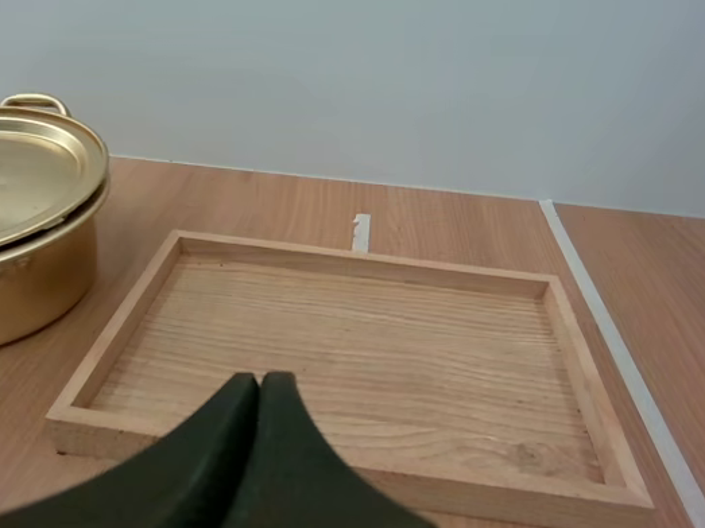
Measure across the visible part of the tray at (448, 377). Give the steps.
Physical size ≈ 26.1 cm
Edge pixels: (100, 336), (613, 411)
Apparent size = sqrt((613 - 100)^2 + (411 - 336)^2) = 518 px
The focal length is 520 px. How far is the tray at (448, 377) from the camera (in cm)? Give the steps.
Distance = focal length * physical size / apparent size = 520 * 26.1 / 518 = 26.2 cm
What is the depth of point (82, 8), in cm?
42.8
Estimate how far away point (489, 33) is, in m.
0.40
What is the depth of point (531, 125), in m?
0.44
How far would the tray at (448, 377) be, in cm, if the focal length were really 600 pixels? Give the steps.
Distance = focal length * physical size / apparent size = 600 * 26.1 / 518 = 30.2 cm
